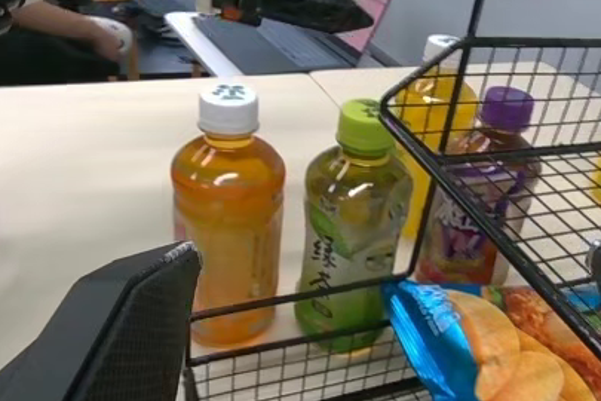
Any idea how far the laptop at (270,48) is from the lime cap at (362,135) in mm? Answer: around 906 millimeters
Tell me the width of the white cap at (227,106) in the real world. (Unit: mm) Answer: around 28 millimeters
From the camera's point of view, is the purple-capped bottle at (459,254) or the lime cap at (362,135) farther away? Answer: the purple-capped bottle
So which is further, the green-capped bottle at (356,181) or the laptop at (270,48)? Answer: the laptop
